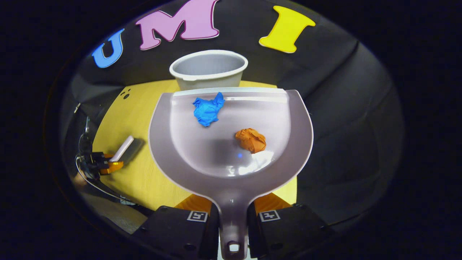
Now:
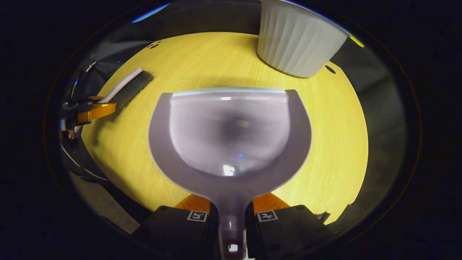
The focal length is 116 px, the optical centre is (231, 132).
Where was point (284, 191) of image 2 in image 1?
hidden
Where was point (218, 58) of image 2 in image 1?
hidden
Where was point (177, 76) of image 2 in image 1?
[146, 137]
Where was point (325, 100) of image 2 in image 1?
hidden
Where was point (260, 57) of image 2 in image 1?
hidden
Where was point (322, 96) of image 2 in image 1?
hidden
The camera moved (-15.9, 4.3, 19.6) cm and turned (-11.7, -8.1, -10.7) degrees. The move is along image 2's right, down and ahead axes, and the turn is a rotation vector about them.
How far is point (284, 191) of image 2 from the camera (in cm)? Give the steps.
Same point in image 1: hidden, so can't triangulate
Depth by eye ≈ 17.3 cm
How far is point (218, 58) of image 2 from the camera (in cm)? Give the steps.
Same point in image 1: hidden, so can't triangulate
Depth by eye ≈ 25.6 cm
